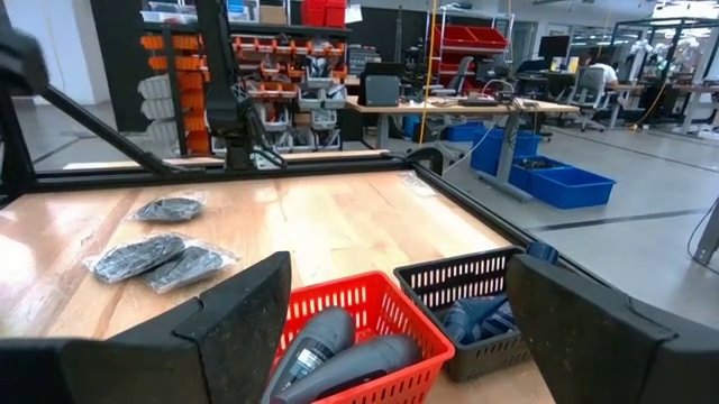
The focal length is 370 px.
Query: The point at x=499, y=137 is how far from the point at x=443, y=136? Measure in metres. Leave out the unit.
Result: 1.01
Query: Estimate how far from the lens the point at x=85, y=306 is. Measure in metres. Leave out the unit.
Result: 0.35
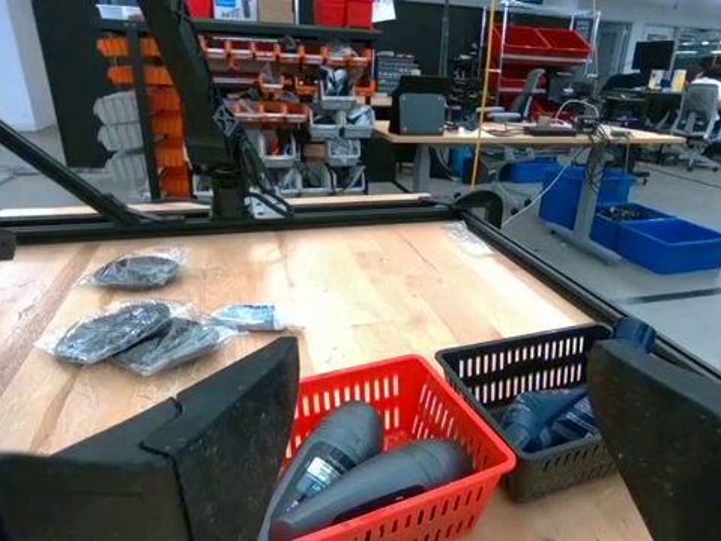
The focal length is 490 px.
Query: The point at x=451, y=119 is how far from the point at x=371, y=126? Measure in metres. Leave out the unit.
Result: 0.61
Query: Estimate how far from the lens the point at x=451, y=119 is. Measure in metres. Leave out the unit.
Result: 2.68
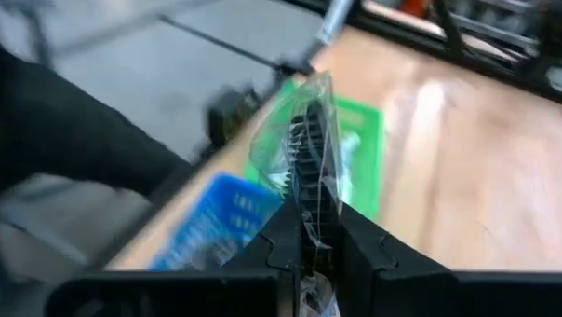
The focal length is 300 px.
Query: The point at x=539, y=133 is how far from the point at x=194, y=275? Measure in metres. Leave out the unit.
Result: 0.58
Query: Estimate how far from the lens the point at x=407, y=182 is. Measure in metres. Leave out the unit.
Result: 0.34
